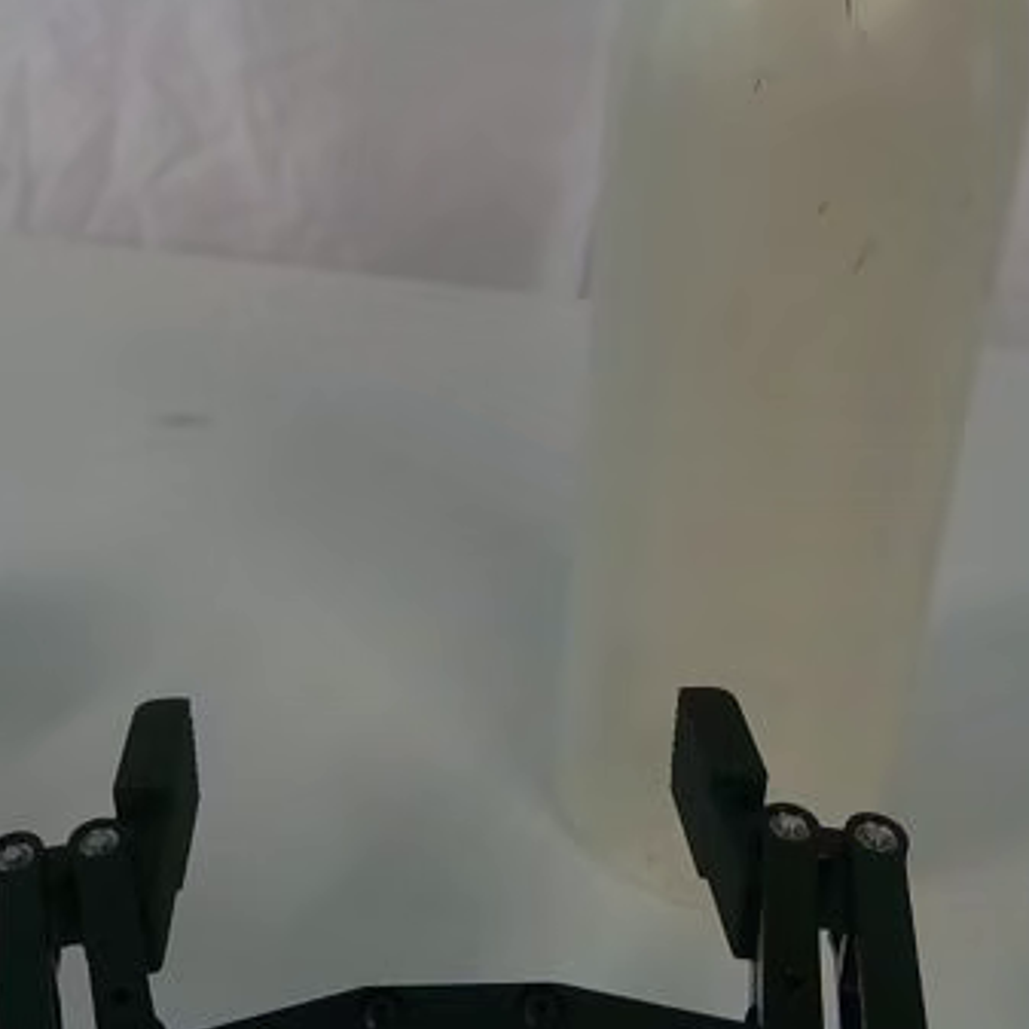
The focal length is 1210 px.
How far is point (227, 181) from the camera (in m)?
0.645
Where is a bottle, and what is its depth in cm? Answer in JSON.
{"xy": [822, 87], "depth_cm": 17.1}
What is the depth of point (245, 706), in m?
0.289
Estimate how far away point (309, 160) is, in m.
0.625
